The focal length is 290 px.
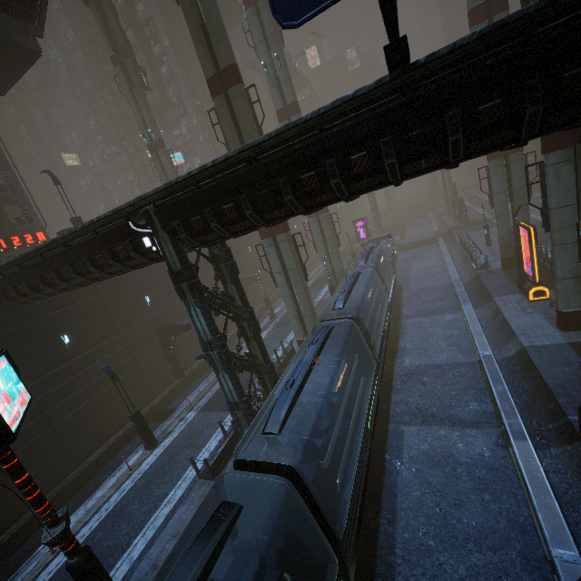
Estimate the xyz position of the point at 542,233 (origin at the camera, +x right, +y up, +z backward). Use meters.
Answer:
(26.42, 5.95, -30.47)

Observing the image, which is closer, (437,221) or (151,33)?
(151,33)

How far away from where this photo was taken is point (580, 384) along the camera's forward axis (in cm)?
1208

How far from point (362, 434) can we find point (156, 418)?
15621 mm

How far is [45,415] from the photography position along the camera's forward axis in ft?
55.7

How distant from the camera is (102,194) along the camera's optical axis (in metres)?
62.3

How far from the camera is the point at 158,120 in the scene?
52.8m

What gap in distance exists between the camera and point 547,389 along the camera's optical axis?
12.5 m

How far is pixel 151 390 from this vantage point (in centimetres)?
2303

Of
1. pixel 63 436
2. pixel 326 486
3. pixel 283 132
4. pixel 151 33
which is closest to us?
pixel 283 132

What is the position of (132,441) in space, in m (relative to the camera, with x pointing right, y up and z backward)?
(-10.00, -9.59, -18.44)

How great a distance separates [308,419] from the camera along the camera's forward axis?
10719 millimetres

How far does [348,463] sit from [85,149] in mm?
78700

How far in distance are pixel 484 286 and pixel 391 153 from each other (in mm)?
21906

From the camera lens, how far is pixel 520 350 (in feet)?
50.9

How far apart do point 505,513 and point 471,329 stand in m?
11.3

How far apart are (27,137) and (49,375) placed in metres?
75.0

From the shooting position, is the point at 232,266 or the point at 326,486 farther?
the point at 232,266

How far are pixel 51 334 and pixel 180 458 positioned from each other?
11.1 metres

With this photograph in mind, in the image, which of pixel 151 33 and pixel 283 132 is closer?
pixel 283 132

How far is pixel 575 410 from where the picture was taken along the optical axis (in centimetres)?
1108

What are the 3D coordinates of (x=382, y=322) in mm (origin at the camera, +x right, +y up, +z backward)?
(5799, -2028, -18281)

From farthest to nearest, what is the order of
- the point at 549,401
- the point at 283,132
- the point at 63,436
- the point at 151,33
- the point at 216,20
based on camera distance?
the point at 151,33
the point at 63,436
the point at 216,20
the point at 549,401
the point at 283,132
